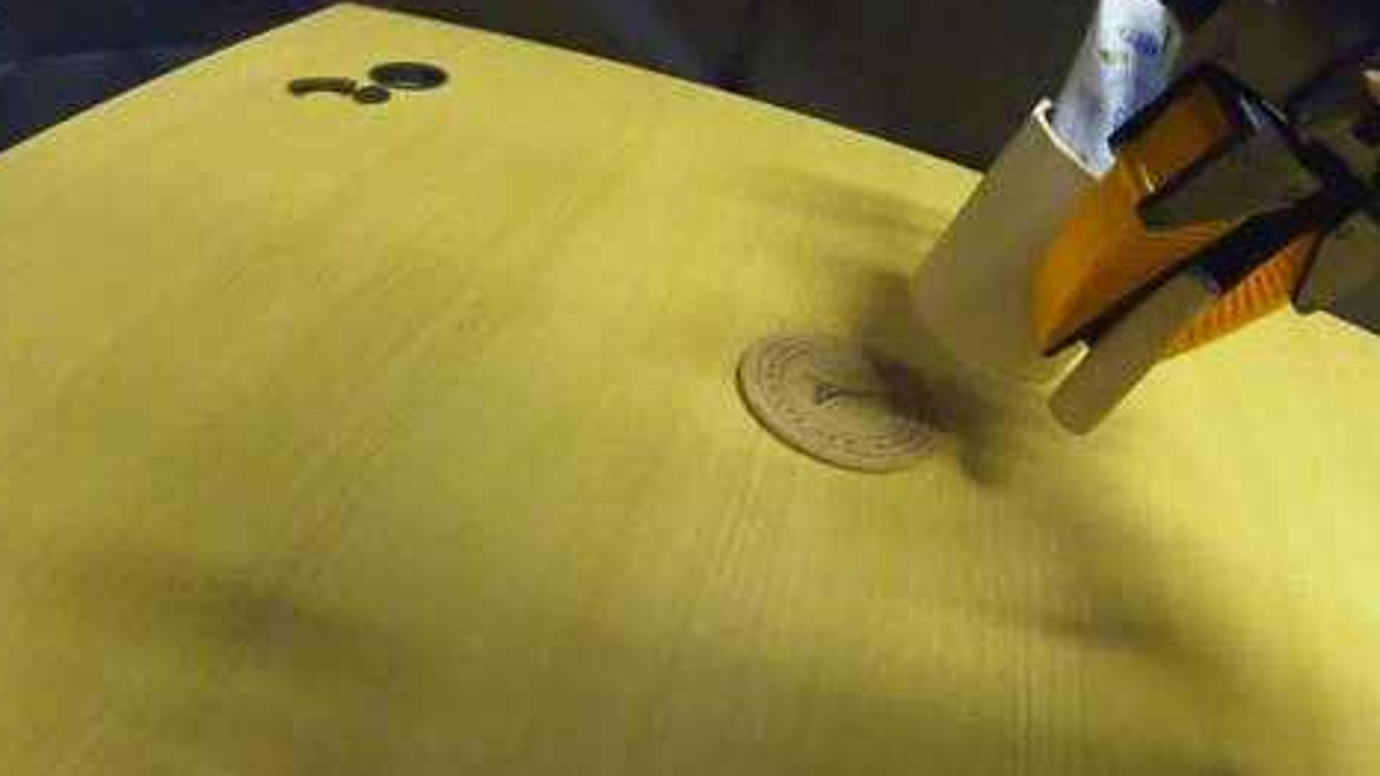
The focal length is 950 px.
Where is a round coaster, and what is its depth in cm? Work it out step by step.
Location: (842, 404)
Endpoints: (743, 355), (931, 449)
Apparent size = √((931 − 743)² + (449 − 355)²) = 210 px
Actual size ≈ 9.0 cm
Depth = focal length × actual size ÷ apparent size = 950 × 9.0 ÷ 210 = 40.7 cm
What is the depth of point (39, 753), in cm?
19.7
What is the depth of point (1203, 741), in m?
0.263
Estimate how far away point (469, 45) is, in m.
0.657
